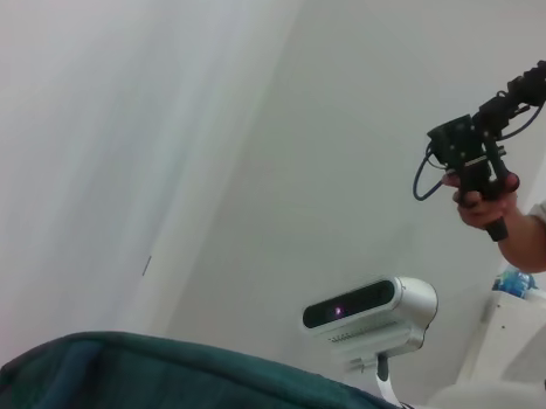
The distance from the camera to the spot at pixel column 143, row 297 comes out to 4.5 ft.
The spot at pixel column 207, row 99 lies at roughly 4.2 ft from the camera.
The range from the camera to the spot at pixel column 14, row 96 is 2.3 ft.
The scene depth at the spot at pixel column 215, row 94 is 4.4 ft.
The picture puts the spot at pixel column 460, row 344 at a depth of 5.2 ft.
